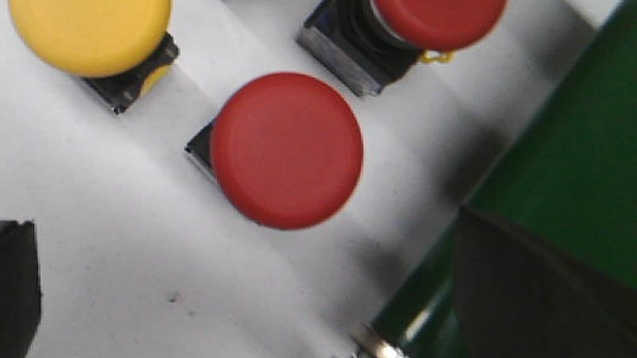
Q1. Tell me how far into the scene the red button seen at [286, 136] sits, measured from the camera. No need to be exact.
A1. 15cm.

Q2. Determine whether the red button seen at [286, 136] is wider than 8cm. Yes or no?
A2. No.

